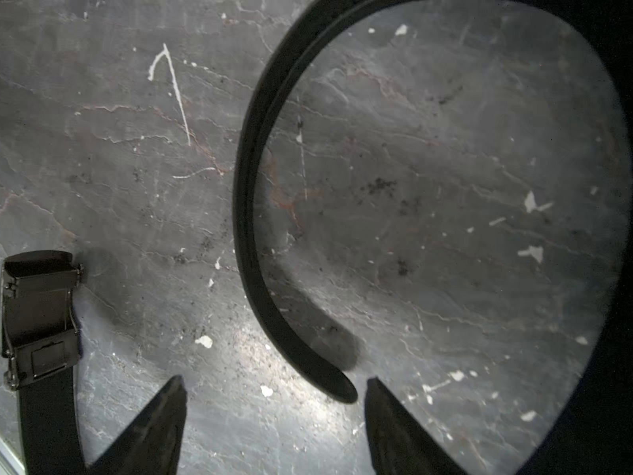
the belt buckle at <40, 279> ahead of fingertips along the gripper's axis - 3.5 in
planar fingertip move to the strap at <45, 398> - Left by 6.8 in, down by 3.8 in
fingertip approach distance the strap at <45, 398> - 2.4 in
